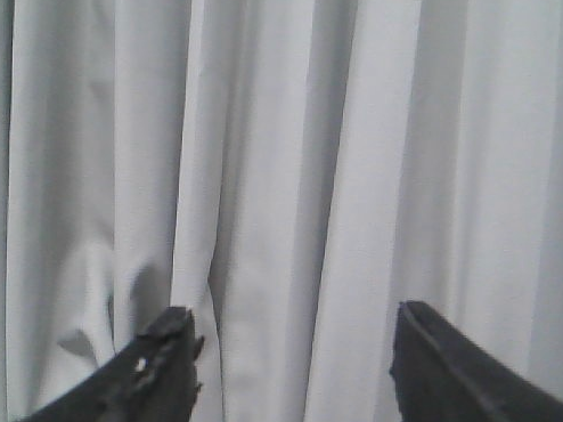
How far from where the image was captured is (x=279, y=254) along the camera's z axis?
64.9 centimetres

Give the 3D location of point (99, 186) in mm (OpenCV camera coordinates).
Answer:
(-225, -30, 703)

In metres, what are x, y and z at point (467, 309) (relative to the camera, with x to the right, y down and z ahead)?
(0.220, 0.116, 0.661)

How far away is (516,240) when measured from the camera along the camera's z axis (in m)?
0.64

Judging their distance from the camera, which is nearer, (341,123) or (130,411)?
(130,411)

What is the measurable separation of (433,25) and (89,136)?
1.414 ft

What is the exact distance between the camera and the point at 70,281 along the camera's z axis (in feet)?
2.29

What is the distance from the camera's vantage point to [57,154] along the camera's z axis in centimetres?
67.3

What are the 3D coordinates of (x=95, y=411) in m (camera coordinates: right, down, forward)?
(-0.024, 0.025, 0.073)

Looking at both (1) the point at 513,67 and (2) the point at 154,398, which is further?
(1) the point at 513,67

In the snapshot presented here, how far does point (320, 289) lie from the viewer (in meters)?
0.66

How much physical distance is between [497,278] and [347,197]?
19.7cm

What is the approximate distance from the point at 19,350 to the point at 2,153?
0.730 ft

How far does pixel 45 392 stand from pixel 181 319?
0.66 m

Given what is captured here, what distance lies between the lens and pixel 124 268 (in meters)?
0.66

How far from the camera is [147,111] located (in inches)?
25.36

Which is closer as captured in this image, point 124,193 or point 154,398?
point 154,398

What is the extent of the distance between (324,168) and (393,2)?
0.652ft

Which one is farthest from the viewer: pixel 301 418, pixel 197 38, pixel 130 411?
pixel 301 418

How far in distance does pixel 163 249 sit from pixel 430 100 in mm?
357

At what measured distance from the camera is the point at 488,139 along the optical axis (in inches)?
25.77

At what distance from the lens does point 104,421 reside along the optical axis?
0.229 feet

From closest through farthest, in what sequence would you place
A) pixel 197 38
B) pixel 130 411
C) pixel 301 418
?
1. pixel 130 411
2. pixel 197 38
3. pixel 301 418
